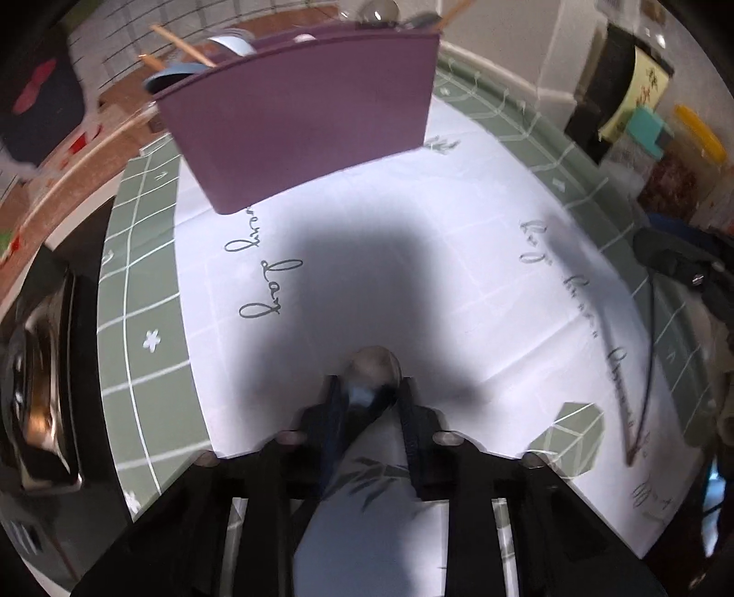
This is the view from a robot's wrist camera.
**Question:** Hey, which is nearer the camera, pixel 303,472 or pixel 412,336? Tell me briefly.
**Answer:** Pixel 303,472 is in front.

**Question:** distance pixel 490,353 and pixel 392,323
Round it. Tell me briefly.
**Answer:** Around 6 cm, point to point.

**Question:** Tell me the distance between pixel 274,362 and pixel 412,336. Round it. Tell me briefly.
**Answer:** Roughly 7 cm.

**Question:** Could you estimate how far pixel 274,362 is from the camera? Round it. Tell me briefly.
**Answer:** Somewhere near 14 cm.

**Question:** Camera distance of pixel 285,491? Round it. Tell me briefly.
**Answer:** It's roughly 6 cm from the lens.

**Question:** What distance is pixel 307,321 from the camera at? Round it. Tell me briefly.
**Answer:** 15 cm.

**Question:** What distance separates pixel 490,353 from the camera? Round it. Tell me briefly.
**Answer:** It's about 14 cm away.

